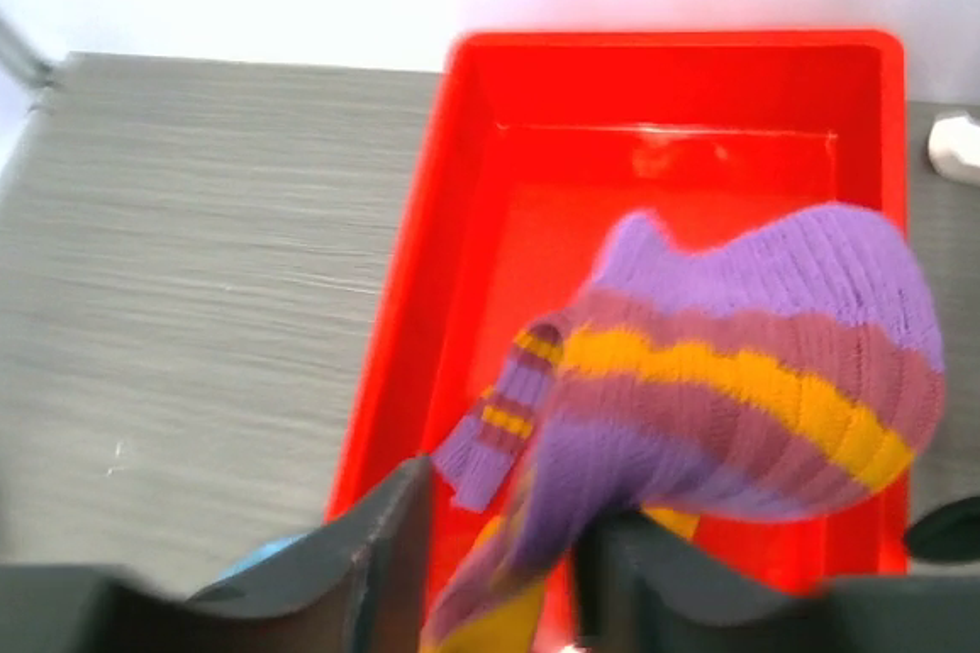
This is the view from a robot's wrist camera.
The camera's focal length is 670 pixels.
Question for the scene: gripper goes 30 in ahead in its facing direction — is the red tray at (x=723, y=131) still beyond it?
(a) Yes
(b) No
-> (b)
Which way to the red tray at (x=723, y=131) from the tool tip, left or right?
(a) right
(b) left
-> (a)
